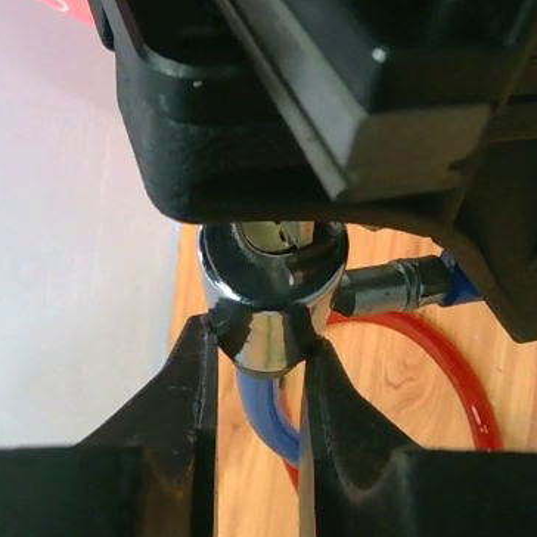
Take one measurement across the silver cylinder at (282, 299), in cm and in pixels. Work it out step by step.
Actual size ≈ 2.1 cm
Opposite edges: (207, 301), (331, 299)
Size in pixels = √((331 - 207)² + (301 - 299)²) = 124 px
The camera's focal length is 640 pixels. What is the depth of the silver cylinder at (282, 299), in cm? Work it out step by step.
Distance from the camera = focal length · actual size / size in pixels = 640 · 2.1 / 124 = 10.8 cm
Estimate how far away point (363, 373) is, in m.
0.422
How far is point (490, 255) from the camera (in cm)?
10.7
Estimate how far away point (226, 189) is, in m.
0.060
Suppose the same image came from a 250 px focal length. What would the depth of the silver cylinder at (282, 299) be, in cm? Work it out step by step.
Distance from the camera = focal length · actual size / size in pixels = 250 · 2.1 / 124 = 4.2 cm
